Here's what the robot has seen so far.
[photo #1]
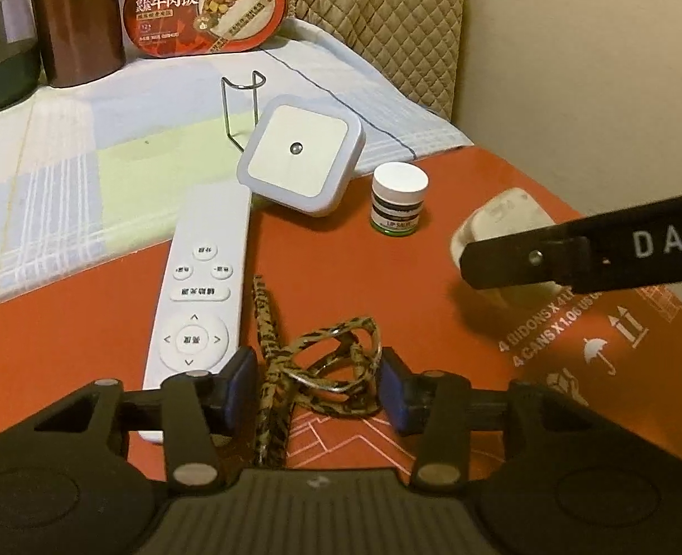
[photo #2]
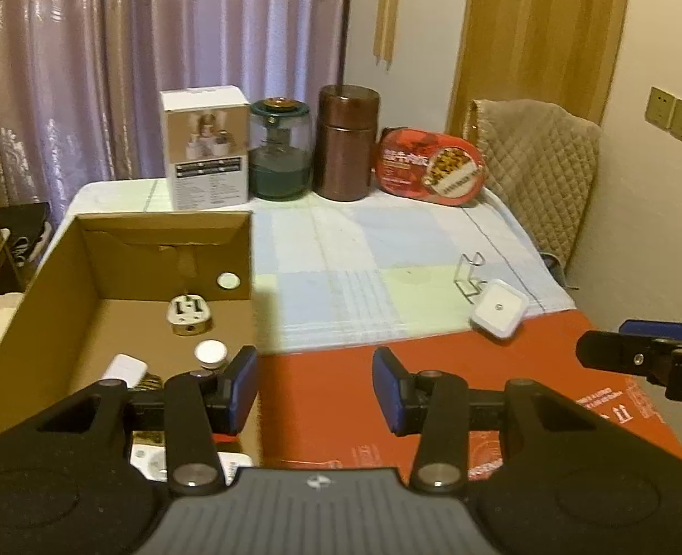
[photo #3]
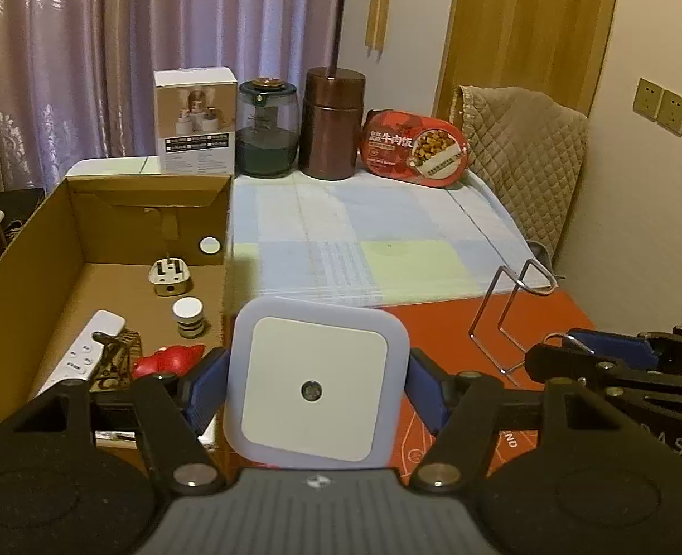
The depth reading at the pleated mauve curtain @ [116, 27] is 1.081 m.
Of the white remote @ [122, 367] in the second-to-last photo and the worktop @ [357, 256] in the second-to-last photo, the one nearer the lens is the white remote.
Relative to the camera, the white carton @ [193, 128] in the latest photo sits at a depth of 0.608 m.
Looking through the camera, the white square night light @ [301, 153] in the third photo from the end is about 0.226 m away.
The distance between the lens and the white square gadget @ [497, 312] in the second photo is 0.495 m.
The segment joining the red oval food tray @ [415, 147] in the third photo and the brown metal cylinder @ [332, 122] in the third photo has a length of 0.167 m.
